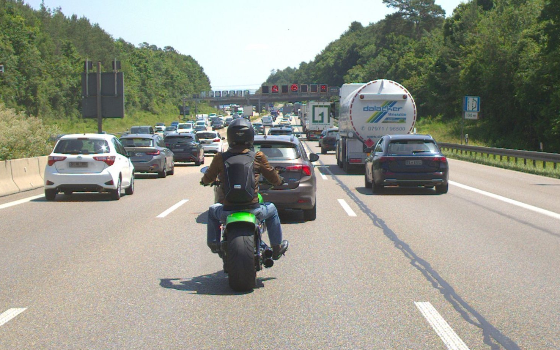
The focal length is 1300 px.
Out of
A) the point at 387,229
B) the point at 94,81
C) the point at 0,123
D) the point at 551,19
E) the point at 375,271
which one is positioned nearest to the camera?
the point at 375,271

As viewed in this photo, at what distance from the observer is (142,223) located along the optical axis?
21.6 metres

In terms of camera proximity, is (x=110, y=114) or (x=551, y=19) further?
(x=551, y=19)

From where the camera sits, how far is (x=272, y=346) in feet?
30.6

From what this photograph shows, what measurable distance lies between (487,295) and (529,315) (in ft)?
4.20

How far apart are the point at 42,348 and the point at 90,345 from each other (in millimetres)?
368

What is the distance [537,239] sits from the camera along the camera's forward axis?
18441 millimetres

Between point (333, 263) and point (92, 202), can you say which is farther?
point (92, 202)

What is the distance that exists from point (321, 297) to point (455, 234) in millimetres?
7815

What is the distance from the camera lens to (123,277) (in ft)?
44.9

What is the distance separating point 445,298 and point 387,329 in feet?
7.22

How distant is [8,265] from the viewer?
15.0 m

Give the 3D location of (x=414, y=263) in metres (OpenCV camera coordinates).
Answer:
(1.58, 1.03, 15.23)

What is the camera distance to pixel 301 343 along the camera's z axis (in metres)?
9.50

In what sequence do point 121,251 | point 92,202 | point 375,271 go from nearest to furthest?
point 375,271
point 121,251
point 92,202

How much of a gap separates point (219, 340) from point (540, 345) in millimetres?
2331

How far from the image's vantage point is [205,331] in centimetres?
997

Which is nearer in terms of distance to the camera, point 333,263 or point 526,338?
point 526,338

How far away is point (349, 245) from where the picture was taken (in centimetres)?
1759

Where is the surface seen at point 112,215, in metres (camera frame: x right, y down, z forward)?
(-3.03, 0.72, 23.59)

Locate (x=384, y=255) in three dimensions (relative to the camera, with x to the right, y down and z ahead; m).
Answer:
(1.30, 0.99, 16.19)

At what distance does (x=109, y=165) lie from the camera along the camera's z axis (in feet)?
93.7

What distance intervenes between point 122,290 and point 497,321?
3.86 metres
